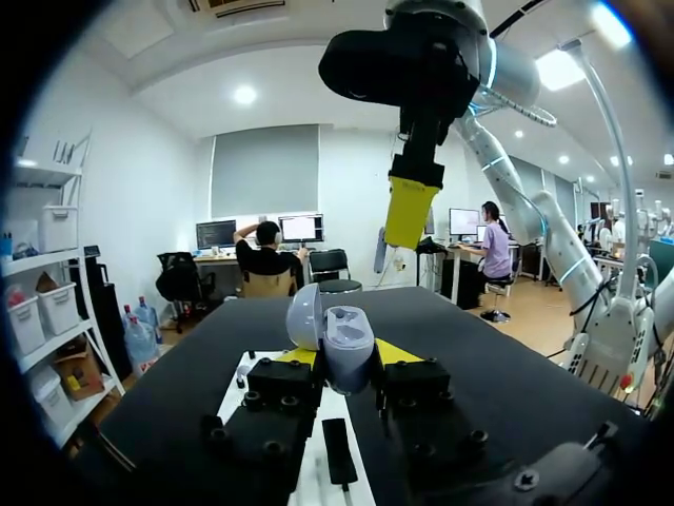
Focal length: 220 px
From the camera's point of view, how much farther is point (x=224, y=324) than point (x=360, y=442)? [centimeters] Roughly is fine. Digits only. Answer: 30
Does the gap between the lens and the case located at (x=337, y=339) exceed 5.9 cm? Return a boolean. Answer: True
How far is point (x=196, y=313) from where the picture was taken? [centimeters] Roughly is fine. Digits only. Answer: 194
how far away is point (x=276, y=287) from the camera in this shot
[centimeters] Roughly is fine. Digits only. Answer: 160
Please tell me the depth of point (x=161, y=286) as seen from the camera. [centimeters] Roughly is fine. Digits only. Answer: 147
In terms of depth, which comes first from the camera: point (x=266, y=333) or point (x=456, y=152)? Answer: point (x=266, y=333)
